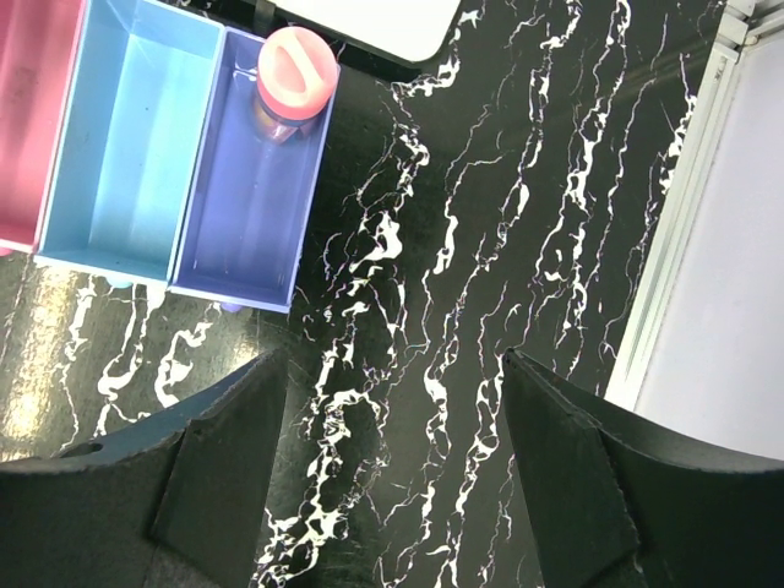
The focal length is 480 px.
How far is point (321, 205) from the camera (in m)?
0.390
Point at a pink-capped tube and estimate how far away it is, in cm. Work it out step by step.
Position in the image: (293, 71)
Endpoints: (257, 81), (335, 89)
Apparent span = √((335 - 257)² + (89 - 81)²) = 78 px
Actual span ≈ 4.1 cm
Distance from the camera = focal length × actual span / apparent span = 480 × 4.1 / 78 = 25.2 cm
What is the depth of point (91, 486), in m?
0.056
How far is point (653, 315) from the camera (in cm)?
49.4
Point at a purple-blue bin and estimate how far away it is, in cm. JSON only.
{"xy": [240, 233], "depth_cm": 37.2}
